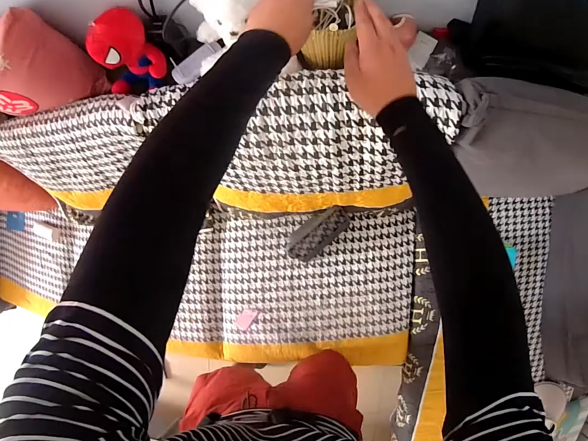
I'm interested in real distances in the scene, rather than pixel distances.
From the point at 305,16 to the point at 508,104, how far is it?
1.256 feet

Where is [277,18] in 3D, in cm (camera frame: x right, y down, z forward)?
(-1.9, -24.0, 35.1)

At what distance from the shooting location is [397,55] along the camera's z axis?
35.9 cm

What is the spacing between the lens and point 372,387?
1358 mm

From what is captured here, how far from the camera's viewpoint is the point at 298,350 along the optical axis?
97.0cm

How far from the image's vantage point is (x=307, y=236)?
3.284ft

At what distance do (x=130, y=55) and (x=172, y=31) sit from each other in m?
0.105

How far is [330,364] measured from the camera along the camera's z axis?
860 mm

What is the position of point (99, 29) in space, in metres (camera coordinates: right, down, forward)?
(-0.376, -0.362, 0.491)

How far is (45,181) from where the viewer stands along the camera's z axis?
0.793 meters

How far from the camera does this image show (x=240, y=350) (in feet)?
3.317

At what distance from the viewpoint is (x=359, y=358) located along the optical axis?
0.994 meters

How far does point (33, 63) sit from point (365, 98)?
2.187 feet

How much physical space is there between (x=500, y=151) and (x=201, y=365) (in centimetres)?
142.7

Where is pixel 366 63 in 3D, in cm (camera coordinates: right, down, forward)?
(8.8, -18.5, 36.3)

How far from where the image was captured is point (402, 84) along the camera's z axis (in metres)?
0.356

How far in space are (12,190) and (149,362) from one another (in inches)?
46.57
